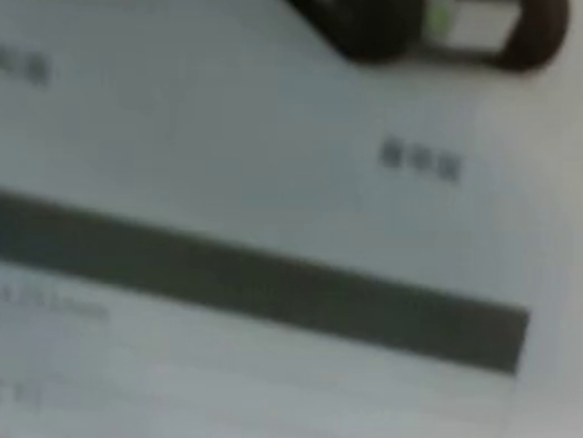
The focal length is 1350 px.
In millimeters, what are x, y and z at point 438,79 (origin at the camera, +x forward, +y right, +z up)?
(152, 16, 15)

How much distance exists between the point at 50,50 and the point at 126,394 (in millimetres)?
40

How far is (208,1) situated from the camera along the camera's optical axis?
14.9 centimetres

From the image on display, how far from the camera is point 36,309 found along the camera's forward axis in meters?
0.15

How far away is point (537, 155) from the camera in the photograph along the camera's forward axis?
0.506 feet

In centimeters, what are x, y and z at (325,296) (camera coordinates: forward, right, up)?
(15.3, 0.4, -0.9)

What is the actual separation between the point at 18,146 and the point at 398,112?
42mm

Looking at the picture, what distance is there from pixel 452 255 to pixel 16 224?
0.05 metres

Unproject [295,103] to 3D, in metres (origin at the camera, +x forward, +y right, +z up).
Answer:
(0.151, 0.000, 0.013)

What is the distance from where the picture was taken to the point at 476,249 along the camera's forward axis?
0.507 ft

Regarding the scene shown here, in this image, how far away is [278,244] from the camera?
0.499 ft

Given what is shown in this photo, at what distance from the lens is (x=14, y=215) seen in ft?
0.49

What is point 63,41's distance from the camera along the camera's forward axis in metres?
0.15

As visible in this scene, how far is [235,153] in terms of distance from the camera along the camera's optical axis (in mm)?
151

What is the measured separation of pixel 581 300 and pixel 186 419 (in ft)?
0.15

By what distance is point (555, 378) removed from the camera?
0.16 meters
